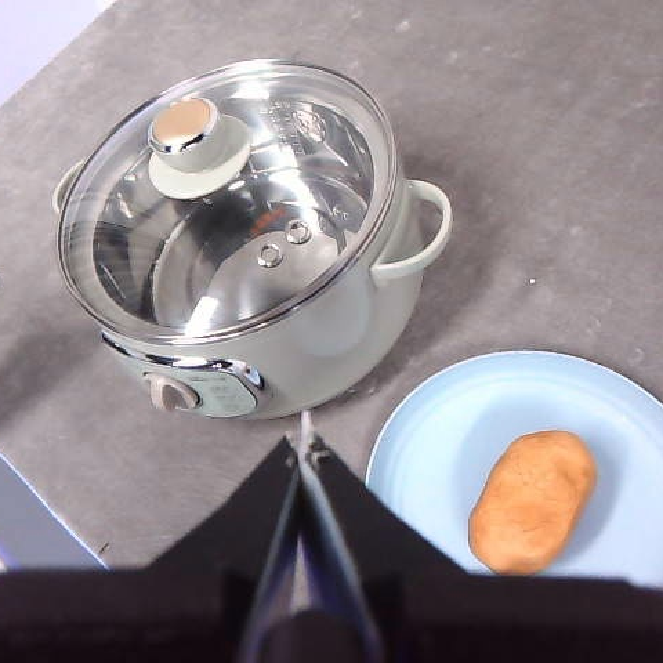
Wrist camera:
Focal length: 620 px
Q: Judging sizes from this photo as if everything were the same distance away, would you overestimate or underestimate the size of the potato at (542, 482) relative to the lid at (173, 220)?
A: overestimate
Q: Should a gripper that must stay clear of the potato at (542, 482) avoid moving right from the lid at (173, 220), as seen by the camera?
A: yes
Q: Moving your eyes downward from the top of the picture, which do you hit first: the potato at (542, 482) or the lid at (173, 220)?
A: the lid
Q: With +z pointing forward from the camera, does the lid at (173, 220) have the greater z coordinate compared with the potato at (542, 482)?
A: yes
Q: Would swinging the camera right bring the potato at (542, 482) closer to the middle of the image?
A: yes
